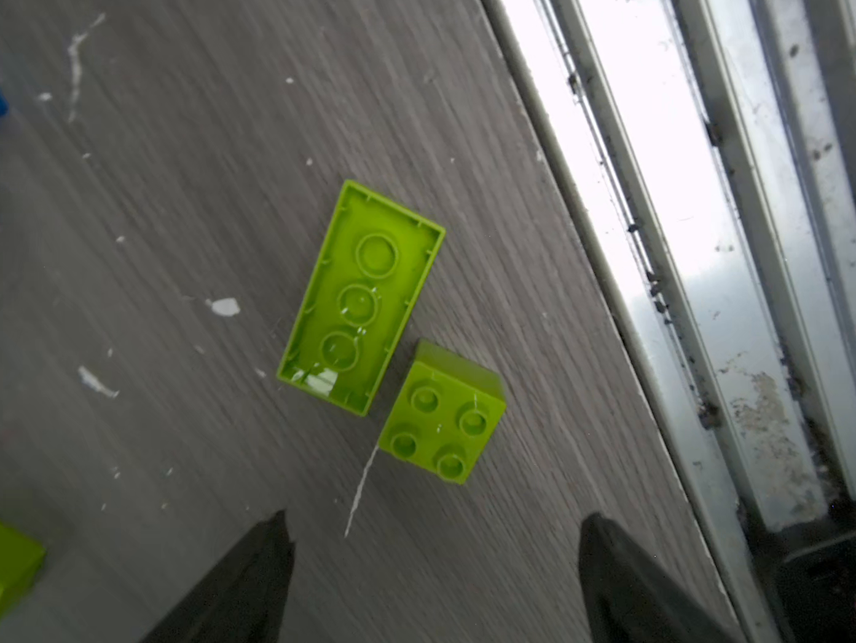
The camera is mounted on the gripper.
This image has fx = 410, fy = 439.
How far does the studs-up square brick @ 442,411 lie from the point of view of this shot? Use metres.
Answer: 0.128 metres
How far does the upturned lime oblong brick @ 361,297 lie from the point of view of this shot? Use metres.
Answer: 0.131 metres
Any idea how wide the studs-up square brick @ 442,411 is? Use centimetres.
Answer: 3.1 centimetres
